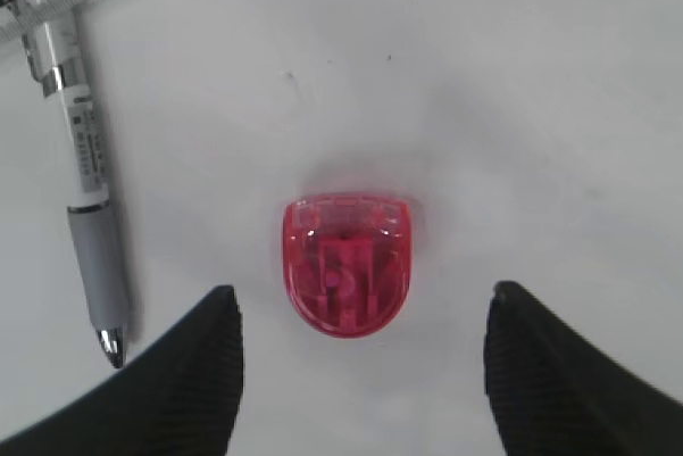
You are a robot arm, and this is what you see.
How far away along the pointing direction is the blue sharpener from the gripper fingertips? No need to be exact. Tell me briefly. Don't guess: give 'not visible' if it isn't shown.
not visible
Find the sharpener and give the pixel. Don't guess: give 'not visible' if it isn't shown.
<346, 263>
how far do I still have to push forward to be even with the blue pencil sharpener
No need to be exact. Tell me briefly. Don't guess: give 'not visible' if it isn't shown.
not visible
